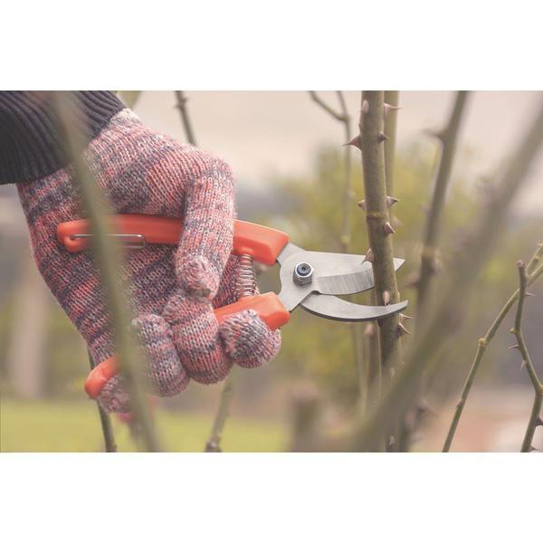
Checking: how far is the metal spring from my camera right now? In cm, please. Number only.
64.1

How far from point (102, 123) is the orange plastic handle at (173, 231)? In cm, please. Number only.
7.9

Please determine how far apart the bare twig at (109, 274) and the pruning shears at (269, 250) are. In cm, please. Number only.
25.5

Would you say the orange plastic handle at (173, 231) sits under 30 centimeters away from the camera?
nope

